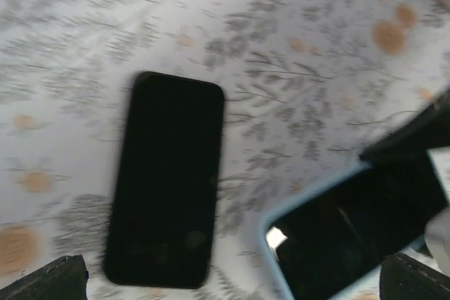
Input: Sideways move to line up with the phone at <158, 254>, please. A rough figure will do.
Output: Left 5 centimeters
Input: I want to know the distance between the gripper fingertips and the blue case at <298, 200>. A rough figure will do.
Output: About 13 centimeters
Input: Is the phone at <158, 254> still farther away than 10 centimeters along the line the tool tip is pointing? Write 1 for yes and 0 for no.
Output: 0
